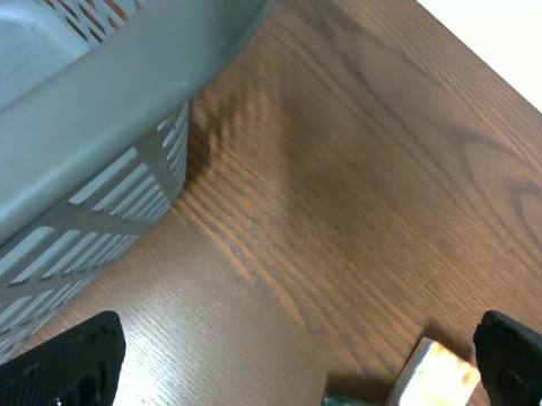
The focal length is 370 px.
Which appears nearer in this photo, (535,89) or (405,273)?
(405,273)

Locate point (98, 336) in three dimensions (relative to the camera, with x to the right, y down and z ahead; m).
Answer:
(-0.041, 0.032, 0.091)

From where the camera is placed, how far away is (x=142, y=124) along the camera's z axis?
3.42 inches

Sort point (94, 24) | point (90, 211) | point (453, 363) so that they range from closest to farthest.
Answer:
point (90, 211), point (94, 24), point (453, 363)

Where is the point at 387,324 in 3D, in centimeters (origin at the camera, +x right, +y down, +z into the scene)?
(10.9, 11.3, 33.5)

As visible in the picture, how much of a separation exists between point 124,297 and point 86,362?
0.811 feet

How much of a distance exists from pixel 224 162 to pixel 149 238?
3.70 inches

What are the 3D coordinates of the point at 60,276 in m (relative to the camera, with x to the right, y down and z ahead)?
(-0.106, 0.038, 0.192)

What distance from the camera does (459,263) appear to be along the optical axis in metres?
0.353

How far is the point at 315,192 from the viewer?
1.147 feet

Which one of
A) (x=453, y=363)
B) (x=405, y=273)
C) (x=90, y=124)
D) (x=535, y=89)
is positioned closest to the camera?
(x=90, y=124)

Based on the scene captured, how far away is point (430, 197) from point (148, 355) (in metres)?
0.299

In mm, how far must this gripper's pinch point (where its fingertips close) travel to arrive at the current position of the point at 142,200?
132

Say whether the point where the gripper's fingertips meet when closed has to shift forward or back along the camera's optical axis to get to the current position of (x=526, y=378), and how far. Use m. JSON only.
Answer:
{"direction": "back", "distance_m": 0.028}

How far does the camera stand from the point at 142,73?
86 millimetres

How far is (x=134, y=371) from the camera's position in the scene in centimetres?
30.7

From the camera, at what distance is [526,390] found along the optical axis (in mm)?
67

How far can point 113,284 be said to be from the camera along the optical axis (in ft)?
1.039

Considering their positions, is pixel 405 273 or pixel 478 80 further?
pixel 478 80

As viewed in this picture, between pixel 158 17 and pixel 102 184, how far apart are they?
64 millimetres

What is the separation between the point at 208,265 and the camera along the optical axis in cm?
32.7

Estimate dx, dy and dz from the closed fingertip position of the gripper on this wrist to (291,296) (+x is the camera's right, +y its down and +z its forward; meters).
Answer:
(0.013, 0.050, 0.235)

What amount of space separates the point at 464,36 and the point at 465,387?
361 mm

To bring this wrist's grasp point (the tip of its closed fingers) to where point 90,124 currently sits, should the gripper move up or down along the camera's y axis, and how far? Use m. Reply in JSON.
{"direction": "up", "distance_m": 0.051}

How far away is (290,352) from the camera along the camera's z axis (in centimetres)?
32.2

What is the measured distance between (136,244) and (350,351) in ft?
0.697
